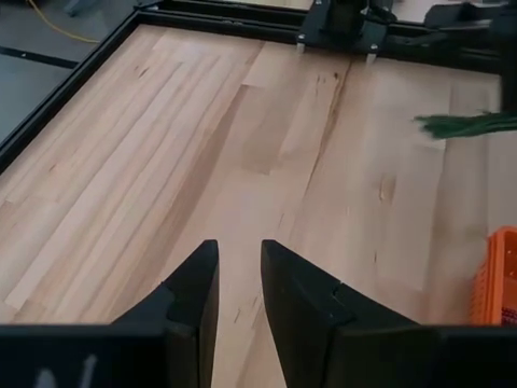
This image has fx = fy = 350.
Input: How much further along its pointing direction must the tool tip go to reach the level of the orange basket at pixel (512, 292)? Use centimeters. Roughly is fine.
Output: 17 centimeters
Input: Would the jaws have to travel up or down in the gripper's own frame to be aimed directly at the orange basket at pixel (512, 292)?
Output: Down
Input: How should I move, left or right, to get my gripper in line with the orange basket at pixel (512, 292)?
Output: Right
